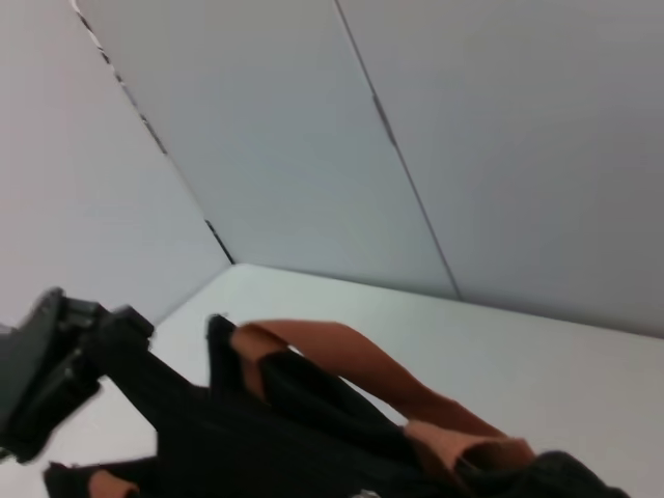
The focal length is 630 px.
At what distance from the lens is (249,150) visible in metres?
0.713

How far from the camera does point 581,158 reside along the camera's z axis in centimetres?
42.9

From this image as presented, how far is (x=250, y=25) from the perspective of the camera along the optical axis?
57.4 centimetres

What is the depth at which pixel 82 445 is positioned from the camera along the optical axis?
2.235 feet

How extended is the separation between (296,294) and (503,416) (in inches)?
13.79

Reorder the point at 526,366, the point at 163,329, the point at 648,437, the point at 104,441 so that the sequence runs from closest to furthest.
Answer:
the point at 648,437 → the point at 526,366 → the point at 104,441 → the point at 163,329

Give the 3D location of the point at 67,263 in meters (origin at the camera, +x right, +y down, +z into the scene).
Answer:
(-0.337, 0.016, 0.787)

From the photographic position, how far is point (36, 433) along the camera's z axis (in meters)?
0.278

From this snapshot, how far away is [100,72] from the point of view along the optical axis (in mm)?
792

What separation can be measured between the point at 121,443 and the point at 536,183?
1.586 feet

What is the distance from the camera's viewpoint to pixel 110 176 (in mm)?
813

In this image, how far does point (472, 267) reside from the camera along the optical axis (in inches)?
22.81

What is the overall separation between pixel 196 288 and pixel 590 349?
0.577m

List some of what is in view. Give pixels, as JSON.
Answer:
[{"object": "handle", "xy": [342, 358]}, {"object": "bag", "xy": [260, 437]}]

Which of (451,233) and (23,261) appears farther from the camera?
(23,261)

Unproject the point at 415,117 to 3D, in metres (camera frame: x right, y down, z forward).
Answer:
(0.062, -0.107, 0.507)

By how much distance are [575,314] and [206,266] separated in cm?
54.9

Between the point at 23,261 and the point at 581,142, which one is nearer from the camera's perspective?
the point at 581,142
